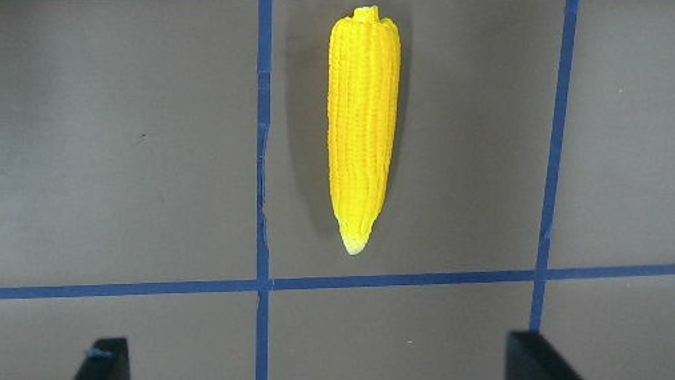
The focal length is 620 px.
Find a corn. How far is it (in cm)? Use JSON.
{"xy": [364, 40], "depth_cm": 42.4}
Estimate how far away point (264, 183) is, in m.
0.49
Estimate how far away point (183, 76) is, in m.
0.46
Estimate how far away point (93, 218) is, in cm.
48.5
